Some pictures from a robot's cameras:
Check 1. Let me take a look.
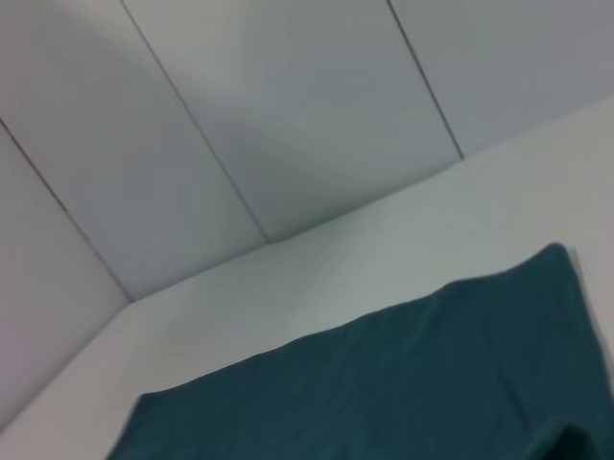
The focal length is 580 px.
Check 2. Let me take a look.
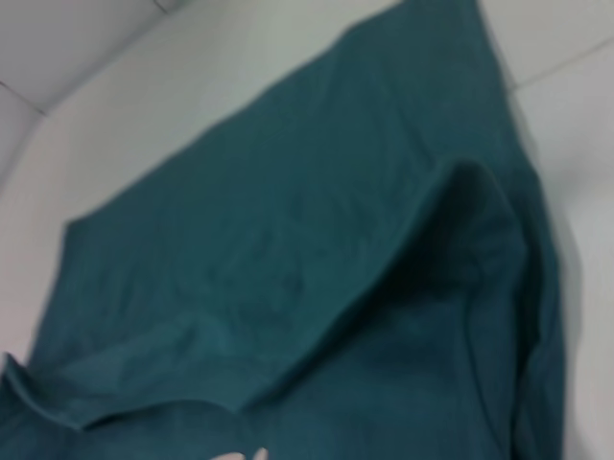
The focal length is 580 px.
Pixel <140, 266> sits 0.56 meters from the camera.
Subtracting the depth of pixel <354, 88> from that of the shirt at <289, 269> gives -0.08 meters.
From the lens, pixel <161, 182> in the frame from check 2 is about 0.63 meters away.
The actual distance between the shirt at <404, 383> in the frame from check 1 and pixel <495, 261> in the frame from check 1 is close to 0.18 meters.
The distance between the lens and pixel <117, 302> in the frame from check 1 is 1.25 meters.
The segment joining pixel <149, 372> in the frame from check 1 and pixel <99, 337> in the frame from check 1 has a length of 0.38 meters.
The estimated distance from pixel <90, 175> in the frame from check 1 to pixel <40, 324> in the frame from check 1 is 0.30 meters.
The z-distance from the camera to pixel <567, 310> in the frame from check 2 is 0.27 meters.
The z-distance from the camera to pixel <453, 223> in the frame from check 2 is 0.32 meters.
